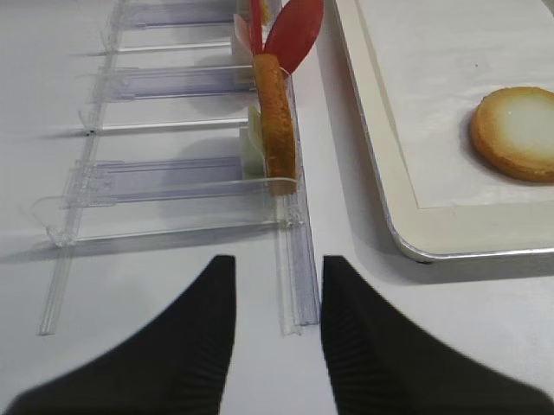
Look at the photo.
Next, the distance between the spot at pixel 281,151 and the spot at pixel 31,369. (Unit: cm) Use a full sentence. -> In the real scene, the spot at pixel 281,151 and the spot at pixel 31,369 are separated by 20.6 cm, point to point.
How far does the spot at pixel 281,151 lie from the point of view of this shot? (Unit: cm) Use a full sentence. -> The image puts the spot at pixel 281,151 at a depth of 26.3 cm.
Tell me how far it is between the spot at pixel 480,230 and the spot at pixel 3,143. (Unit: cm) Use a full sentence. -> The spot at pixel 3,143 lies at a distance from the spot at pixel 480,230 of about 39.6 cm.
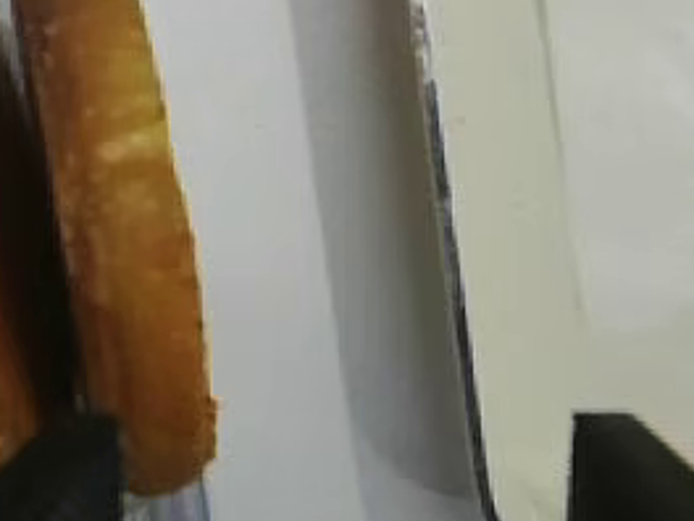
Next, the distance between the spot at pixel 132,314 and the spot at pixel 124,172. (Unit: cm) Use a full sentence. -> In the real scene, the spot at pixel 132,314 and the spot at pixel 124,172 are separated by 1.8 cm, point to point.
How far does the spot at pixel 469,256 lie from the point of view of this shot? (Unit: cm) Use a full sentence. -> The image puts the spot at pixel 469,256 at a depth of 27.6 cm.
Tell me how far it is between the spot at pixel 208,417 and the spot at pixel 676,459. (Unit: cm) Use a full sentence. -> The spot at pixel 676,459 lies at a distance from the spot at pixel 208,417 of about 8.7 cm.
